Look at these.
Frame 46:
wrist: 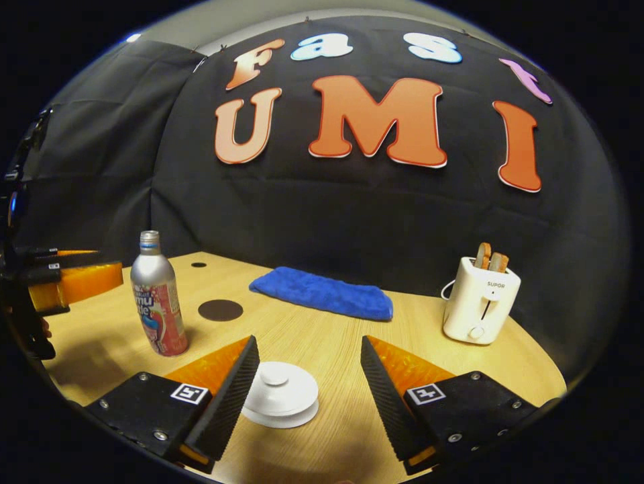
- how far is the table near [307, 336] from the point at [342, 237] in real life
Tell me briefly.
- Best guess: 31.0 cm.
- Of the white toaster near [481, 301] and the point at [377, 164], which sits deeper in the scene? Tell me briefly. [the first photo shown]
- The point at [377, 164] is the more distant one.
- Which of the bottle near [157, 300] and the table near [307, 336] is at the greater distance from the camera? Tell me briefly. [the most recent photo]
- the table
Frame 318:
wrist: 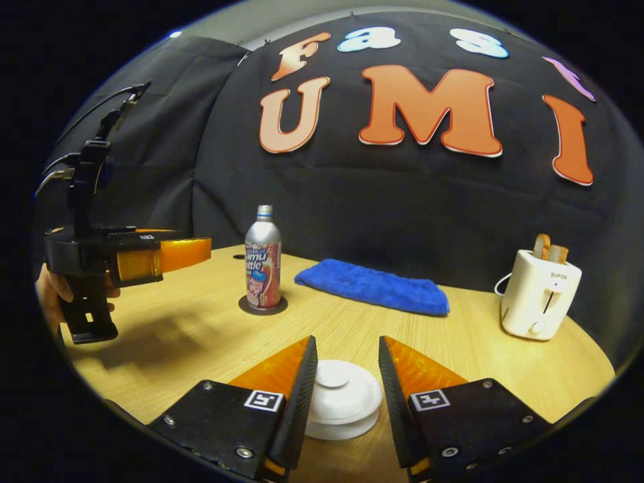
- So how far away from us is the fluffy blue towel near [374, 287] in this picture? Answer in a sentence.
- The camera is 44.3 cm from the fluffy blue towel near [374, 287].
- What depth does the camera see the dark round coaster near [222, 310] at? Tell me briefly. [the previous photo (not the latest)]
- Its depth is about 37.9 cm.
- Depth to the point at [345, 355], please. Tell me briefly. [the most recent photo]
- Roughly 24.4 cm from the viewpoint.
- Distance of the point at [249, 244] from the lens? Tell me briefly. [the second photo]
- Approximately 33.7 cm.
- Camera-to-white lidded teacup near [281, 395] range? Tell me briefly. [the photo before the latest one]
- Somewhere near 13.5 cm.
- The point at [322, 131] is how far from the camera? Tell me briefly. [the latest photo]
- I'd say 53.4 cm.
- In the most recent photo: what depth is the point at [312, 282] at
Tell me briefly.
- About 47.4 cm from the camera.
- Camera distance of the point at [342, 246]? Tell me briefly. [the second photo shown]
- The camera is 59.2 cm from the point at [342, 246].
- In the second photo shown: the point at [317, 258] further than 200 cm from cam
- no
